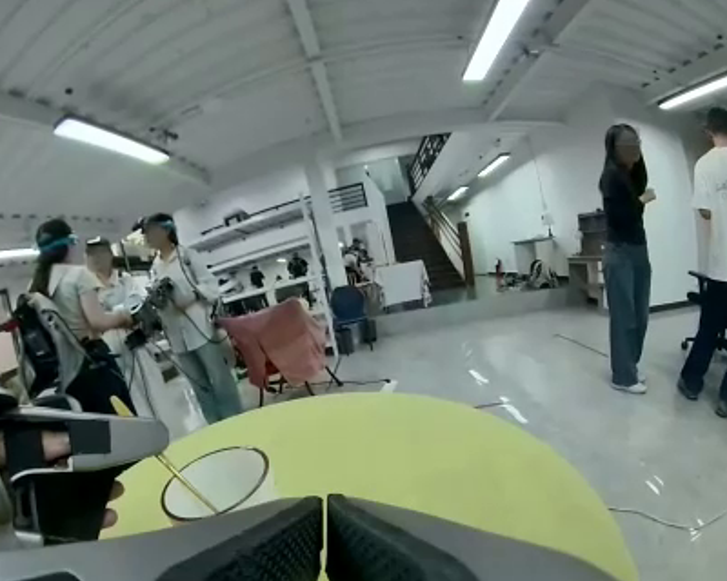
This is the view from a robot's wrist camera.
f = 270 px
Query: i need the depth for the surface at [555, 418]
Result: ~1.40m
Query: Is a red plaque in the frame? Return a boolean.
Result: False
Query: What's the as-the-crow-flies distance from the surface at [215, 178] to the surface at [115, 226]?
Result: ~1.90m
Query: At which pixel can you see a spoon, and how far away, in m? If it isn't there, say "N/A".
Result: [180, 483], 0.14m
